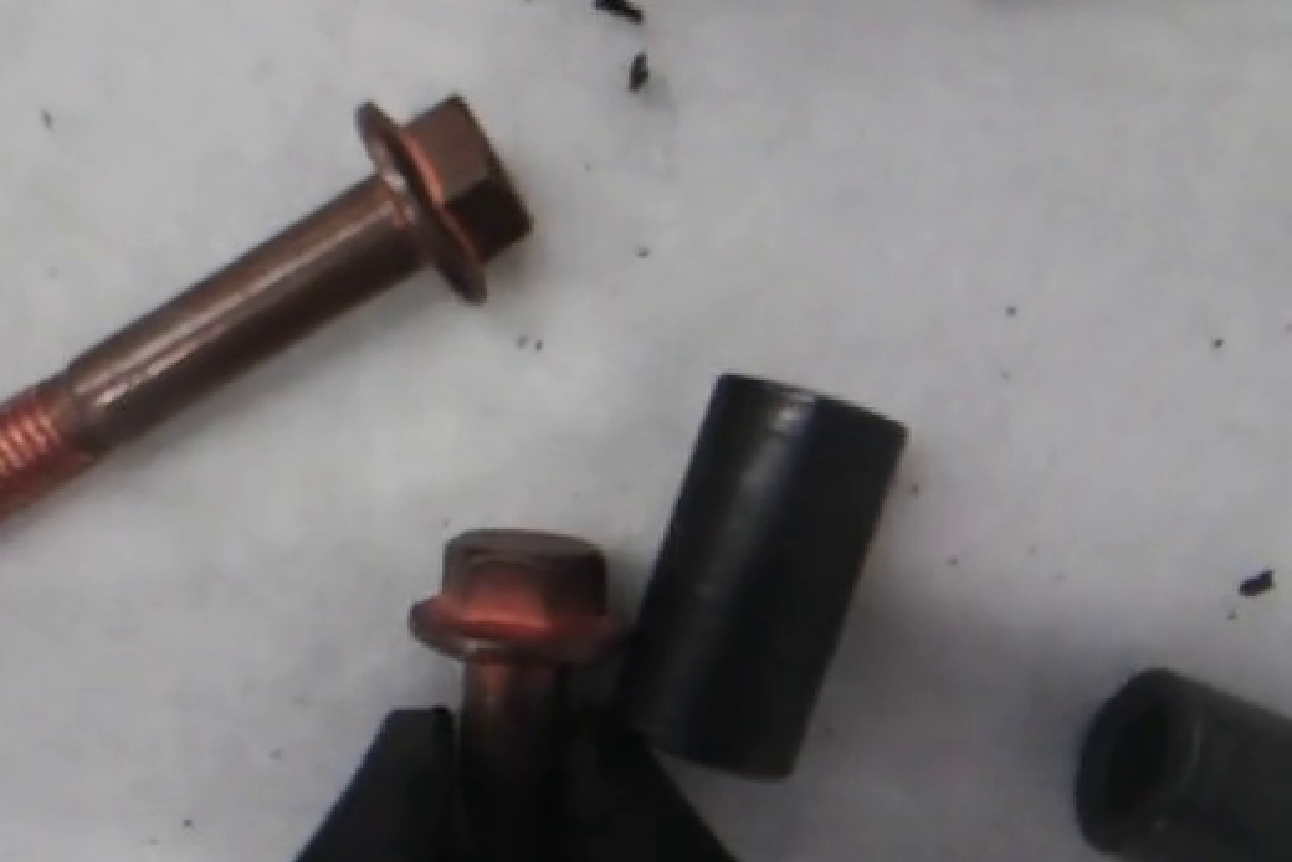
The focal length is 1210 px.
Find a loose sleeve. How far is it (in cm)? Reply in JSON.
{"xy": [768, 577], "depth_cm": 10.3}
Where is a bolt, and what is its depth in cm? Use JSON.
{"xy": [510, 617], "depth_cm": 10.2}
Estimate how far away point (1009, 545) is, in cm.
11.6
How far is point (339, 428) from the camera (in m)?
0.12
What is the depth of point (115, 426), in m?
0.11
